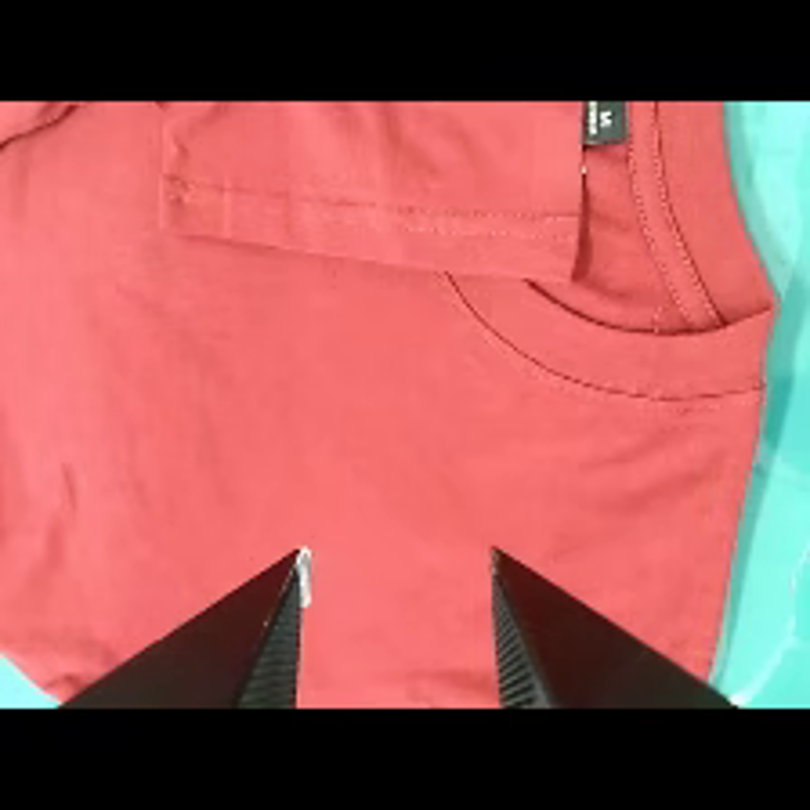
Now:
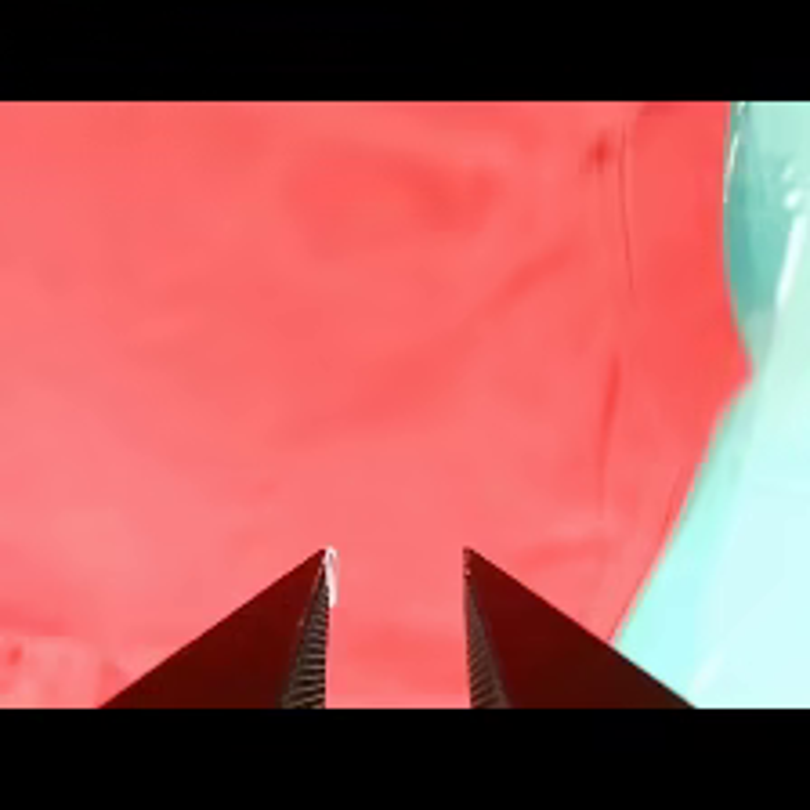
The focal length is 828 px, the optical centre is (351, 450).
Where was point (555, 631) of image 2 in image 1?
on the gripper
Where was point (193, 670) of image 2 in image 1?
on the gripper
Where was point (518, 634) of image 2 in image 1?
on the gripper
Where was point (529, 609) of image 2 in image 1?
on the gripper
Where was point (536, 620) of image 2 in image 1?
on the gripper
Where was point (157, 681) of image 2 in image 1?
on the gripper
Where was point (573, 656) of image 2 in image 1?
on the gripper
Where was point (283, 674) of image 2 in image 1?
on the gripper
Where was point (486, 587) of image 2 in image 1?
on the gripper
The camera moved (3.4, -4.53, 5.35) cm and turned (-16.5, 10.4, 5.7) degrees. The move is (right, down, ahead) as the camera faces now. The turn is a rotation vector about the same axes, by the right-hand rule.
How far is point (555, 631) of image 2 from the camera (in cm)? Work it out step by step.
Match in image 1: it moves with the camera, so can't triangulate
Estimated depth ≈ 12.5 cm
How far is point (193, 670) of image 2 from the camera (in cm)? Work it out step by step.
Match in image 1: it moves with the camera, so can't triangulate
Estimated depth ≈ 11.3 cm
